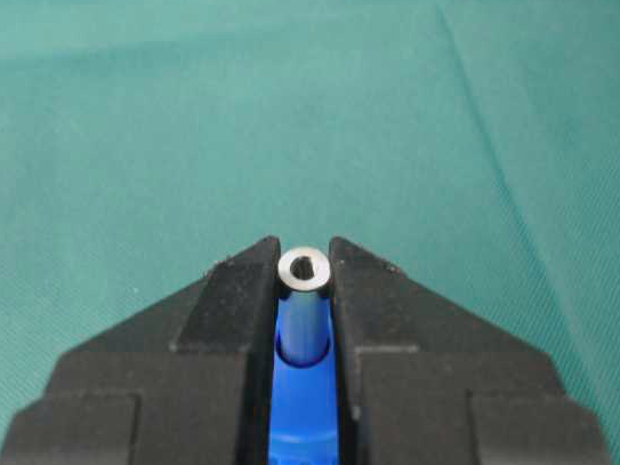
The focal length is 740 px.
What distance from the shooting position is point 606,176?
263 mm

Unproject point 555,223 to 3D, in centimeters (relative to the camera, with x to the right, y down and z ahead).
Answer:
(8.3, -0.3, 25.3)

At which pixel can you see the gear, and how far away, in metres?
(305, 413), 0.172 metres

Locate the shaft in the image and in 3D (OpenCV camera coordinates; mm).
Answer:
(305,271), at (-1, 7, 142)

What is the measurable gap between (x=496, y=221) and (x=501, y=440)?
18.3 centimetres

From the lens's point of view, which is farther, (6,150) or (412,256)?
(6,150)

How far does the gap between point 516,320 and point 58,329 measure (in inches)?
5.75

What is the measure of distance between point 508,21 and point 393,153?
84 millimetres

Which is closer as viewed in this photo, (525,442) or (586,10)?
(525,442)

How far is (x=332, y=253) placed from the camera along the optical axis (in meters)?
0.139

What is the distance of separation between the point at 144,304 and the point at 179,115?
0.080 meters

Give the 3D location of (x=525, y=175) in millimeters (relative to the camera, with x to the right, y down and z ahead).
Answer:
(77, -20, 264)

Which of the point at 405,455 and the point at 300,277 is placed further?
the point at 300,277

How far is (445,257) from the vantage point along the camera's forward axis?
247 millimetres

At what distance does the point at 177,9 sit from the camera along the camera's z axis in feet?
1.034

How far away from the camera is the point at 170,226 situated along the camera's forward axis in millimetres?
258

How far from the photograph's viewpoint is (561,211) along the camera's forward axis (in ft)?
0.839

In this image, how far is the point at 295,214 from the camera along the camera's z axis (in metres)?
0.259

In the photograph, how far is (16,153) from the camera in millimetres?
277
